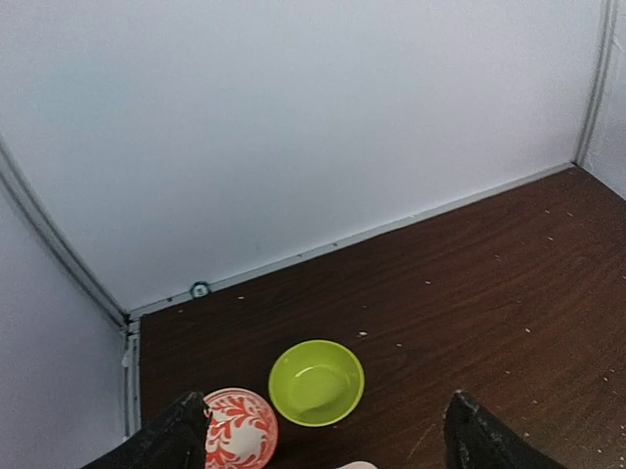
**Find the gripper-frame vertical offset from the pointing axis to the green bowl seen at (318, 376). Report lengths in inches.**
9.5 in down.

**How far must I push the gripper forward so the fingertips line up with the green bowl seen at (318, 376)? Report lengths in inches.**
9.4 in forward.

